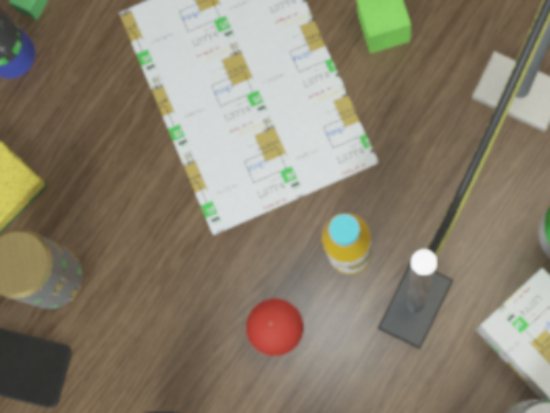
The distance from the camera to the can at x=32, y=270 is 1031 millimetres.
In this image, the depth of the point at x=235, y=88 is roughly 1164 millimetres.
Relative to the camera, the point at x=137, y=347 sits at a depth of 1111 millimetres.
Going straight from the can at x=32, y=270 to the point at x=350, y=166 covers 374 millimetres.
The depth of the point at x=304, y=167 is 1133 millimetres.
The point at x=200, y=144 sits 1154 millimetres from the camera.
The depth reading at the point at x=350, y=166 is 1127 millimetres.
